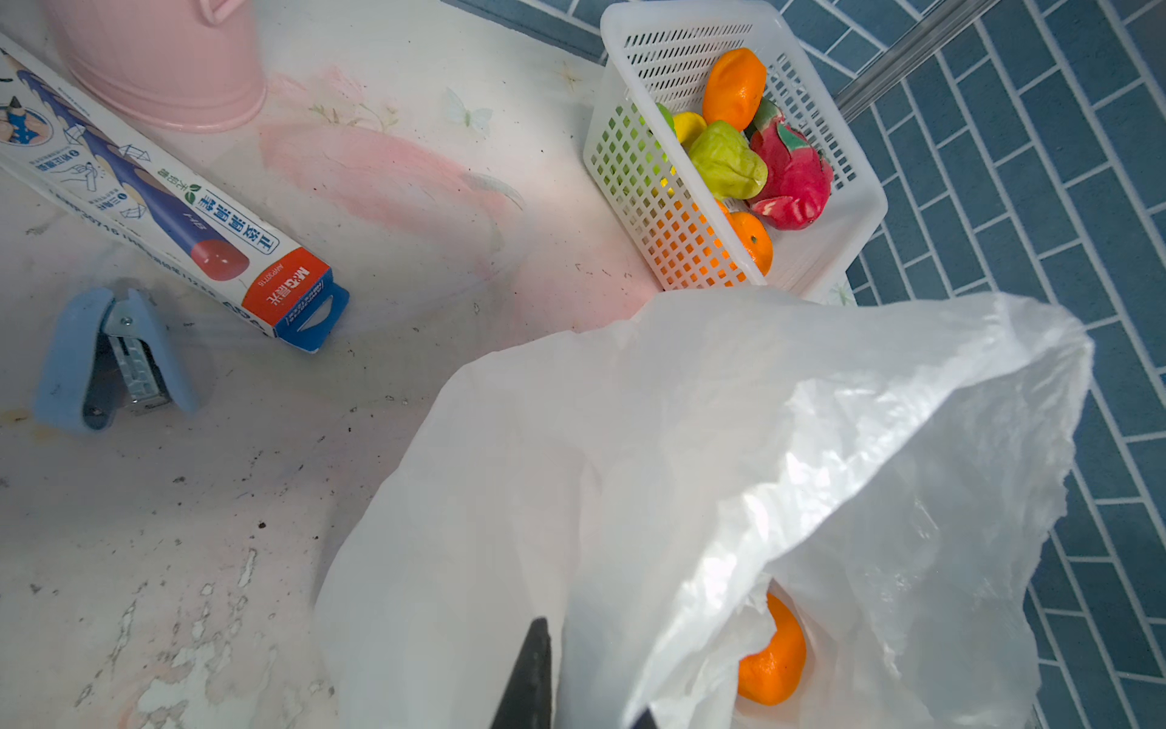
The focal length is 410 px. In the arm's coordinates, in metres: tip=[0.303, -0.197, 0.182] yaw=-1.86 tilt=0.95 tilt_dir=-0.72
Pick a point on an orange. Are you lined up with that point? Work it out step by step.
Orange: pixel (772, 663)
Going straight down, the gripper lands at: (415, 582)
Error right in the picture ≈ 0.219 m
Error up in the picture ≈ -0.050 m
Picture right, in the arm's axes = (cos(yaw), sin(yaw)) = (cos(-1.86), sin(-1.86)) = (-0.285, -0.958)
Picture up, in the arm's axes = (-sin(yaw), cos(yaw)) = (0.958, -0.285)
Move = error right × picture right + error up × picture up = 0.219 × (-0.285, -0.958) + (-0.050) × (0.958, -0.285) = (-0.110, -0.196) m
Target = tip + move = (0.303, -0.197) + (-0.110, -0.196) = (0.193, -0.393) m
Length of the move = √((-0.110)² + (-0.196)²) = 0.225 m
Lined up (within 0.02 m)? 0.225 ≥ 0.02, so no
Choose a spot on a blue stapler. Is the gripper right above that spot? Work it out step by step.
Blue stapler: pixel (109, 358)
Going straight down, the gripper lands at: (415, 582)
Error right in the picture ≈ -0.154 m
Error up in the picture ≈ 0.095 m
Picture right, in the arm's axes = (cos(yaw), sin(yaw)) = (cos(-1.86), sin(-1.86)) = (-0.285, -0.958)
Picture up, in the arm's axes = (-sin(yaw), cos(yaw)) = (0.958, -0.285)
Move = error right × picture right + error up × picture up = -0.154 × (-0.285, -0.958) + 0.095 × (0.958, -0.285) = (0.135, 0.120) m
Target = tip + move = (0.303, -0.197) + (0.135, 0.120) = (0.438, -0.077) m
Length of the move = √(0.135² + 0.120²) = 0.181 m
Lined up (within 0.02 m)? 0.181 ≥ 0.02, so no
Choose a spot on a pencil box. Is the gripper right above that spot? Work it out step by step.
Pencil box: pixel (163, 207)
Going straight down, the gripper lands at: (415, 582)
Error right in the picture ≈ -0.153 m
Error up in the picture ≈ 0.173 m
Picture right, in the arm's axes = (cos(yaw), sin(yaw)) = (cos(-1.86), sin(-1.86)) = (-0.285, -0.958)
Picture up, in the arm's axes = (-sin(yaw), cos(yaw)) = (0.958, -0.285)
Move = error right × picture right + error up × picture up = -0.153 × (-0.285, -0.958) + 0.173 × (0.958, -0.285) = (0.209, 0.097) m
Target = tip + move = (0.303, -0.197) + (0.209, 0.097) = (0.512, -0.100) m
Length of the move = √(0.209² + 0.097²) = 0.230 m
Lined up (within 0.02 m)? 0.230 ≥ 0.02, so no
